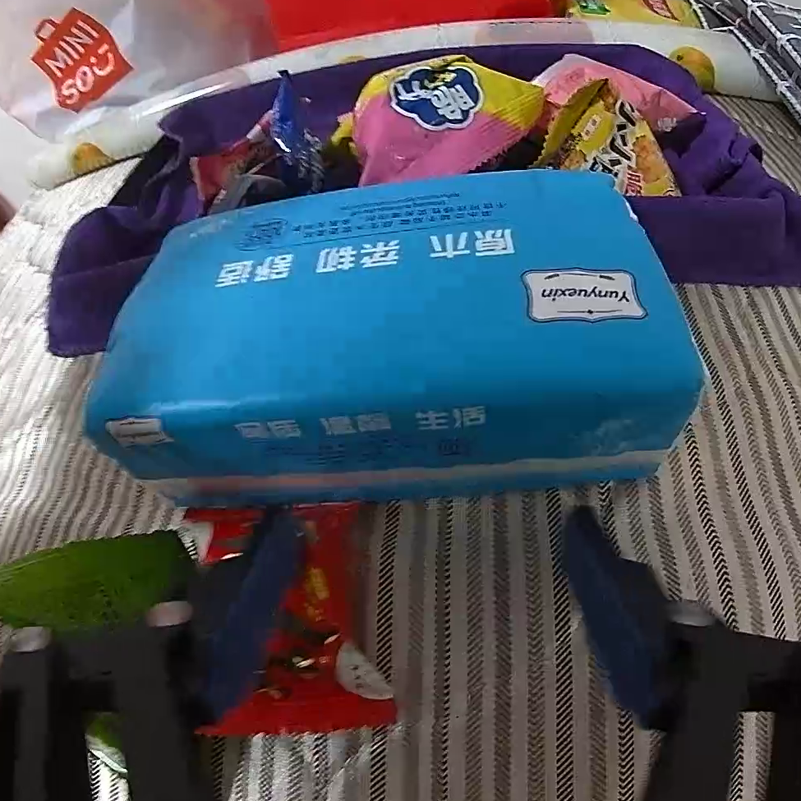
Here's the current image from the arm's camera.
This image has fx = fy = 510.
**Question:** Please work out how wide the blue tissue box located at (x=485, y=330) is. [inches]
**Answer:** 3.6

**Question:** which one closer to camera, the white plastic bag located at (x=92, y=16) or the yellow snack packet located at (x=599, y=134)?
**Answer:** yellow snack packet

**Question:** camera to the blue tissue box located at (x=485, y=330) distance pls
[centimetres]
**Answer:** 10.7

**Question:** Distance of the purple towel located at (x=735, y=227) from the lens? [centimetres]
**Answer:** 16.3

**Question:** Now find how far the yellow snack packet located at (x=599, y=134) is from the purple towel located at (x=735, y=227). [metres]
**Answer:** 0.064

